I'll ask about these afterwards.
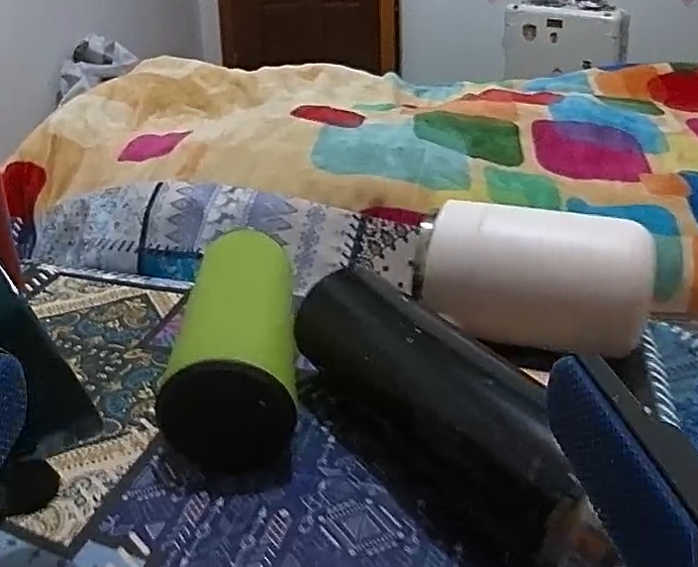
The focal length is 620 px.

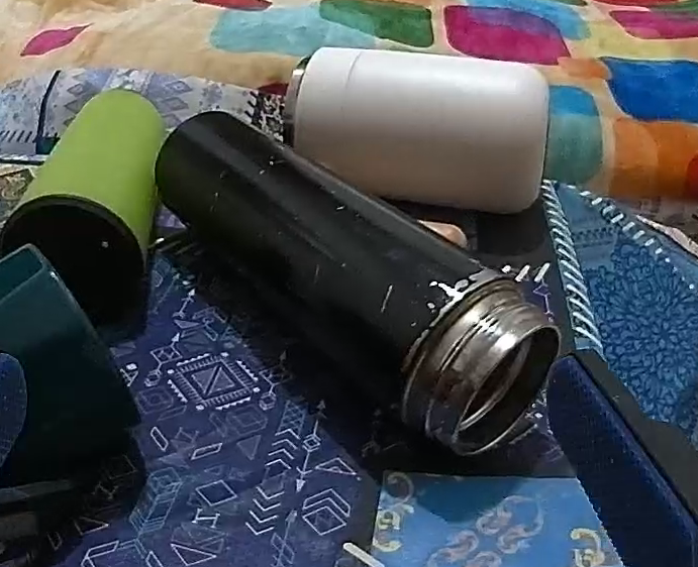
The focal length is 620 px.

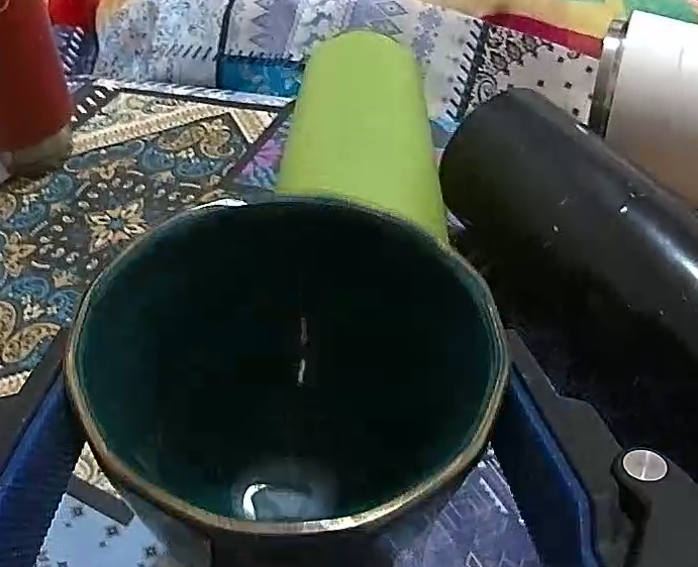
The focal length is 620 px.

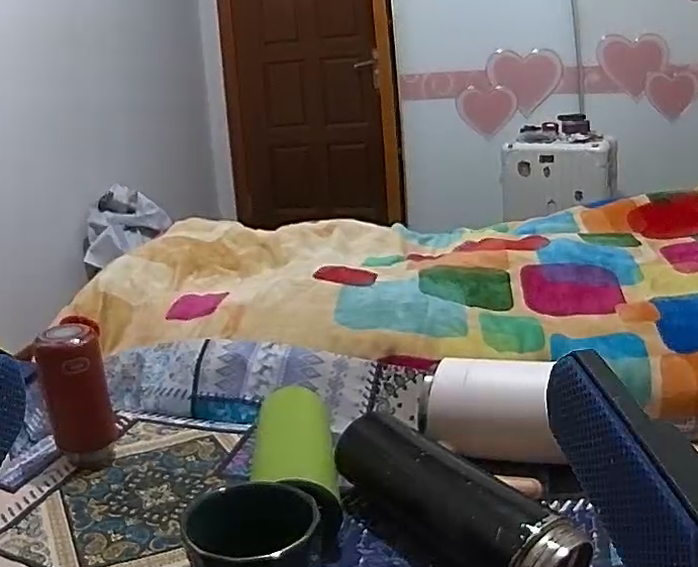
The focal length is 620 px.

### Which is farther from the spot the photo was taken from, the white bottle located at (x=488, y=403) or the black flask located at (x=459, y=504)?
the white bottle

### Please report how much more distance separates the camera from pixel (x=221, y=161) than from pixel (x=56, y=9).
roughly 52 inches

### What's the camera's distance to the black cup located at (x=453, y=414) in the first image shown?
roughly 10 inches

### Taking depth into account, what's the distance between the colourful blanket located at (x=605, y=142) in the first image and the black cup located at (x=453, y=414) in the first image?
roughly 26 inches

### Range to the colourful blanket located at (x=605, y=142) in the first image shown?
roughly 31 inches

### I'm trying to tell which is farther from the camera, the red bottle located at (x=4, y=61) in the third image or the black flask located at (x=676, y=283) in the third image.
the red bottle

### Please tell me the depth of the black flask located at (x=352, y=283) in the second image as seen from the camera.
roughly 8 inches

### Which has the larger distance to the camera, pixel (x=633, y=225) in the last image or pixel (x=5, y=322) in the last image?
pixel (x=5, y=322) in the last image

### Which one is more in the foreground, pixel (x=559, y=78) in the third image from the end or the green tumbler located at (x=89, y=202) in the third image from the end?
the green tumbler located at (x=89, y=202) in the third image from the end

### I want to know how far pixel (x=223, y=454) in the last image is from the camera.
roughly 21 inches

